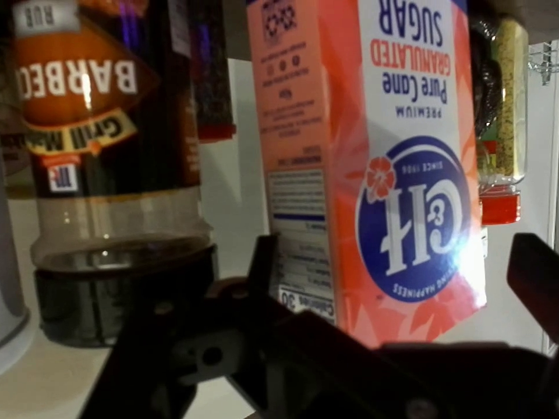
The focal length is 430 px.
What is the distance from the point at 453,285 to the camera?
170 millimetres

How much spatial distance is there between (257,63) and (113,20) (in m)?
0.05

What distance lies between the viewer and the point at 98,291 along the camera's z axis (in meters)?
0.12

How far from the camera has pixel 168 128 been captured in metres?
0.13

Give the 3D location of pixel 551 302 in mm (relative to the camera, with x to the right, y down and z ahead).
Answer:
(85, 29, 126)

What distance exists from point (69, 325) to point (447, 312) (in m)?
0.13

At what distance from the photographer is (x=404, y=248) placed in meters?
0.15

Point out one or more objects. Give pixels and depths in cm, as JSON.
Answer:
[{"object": "barbecue rub bottle", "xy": [112, 169], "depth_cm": 12.1}]

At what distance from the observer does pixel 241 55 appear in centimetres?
43.8

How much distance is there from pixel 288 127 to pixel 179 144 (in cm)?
3.6

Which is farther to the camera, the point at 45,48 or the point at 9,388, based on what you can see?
the point at 9,388

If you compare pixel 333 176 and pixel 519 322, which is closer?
pixel 333 176

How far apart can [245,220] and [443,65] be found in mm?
405

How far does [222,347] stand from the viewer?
11.7 cm

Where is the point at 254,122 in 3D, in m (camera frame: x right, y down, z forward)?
(-0.032, -0.112, 0.554)

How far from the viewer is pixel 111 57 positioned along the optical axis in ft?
0.39

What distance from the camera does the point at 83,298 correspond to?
0.394 ft

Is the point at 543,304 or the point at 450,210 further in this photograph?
the point at 450,210
